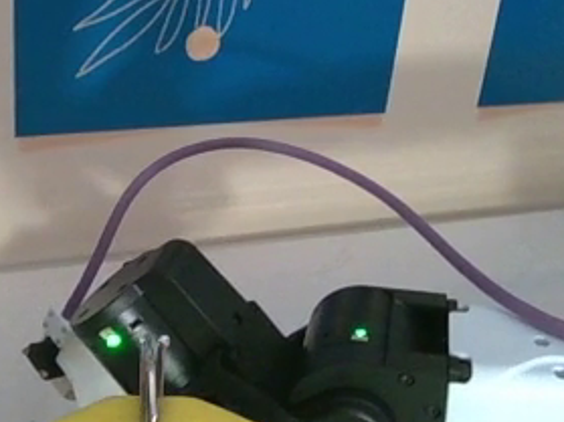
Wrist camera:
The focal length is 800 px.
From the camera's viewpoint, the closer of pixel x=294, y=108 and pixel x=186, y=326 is pixel x=186, y=326.
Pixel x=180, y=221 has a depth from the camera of 863 mm.
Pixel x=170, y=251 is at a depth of 378 mm.
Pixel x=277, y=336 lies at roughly 395 mm from the camera.
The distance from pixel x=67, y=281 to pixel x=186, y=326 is 429 mm.
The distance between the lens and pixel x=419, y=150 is 966 mm.
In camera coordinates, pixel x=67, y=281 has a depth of 763 mm.
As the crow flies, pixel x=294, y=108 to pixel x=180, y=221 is 172 mm.
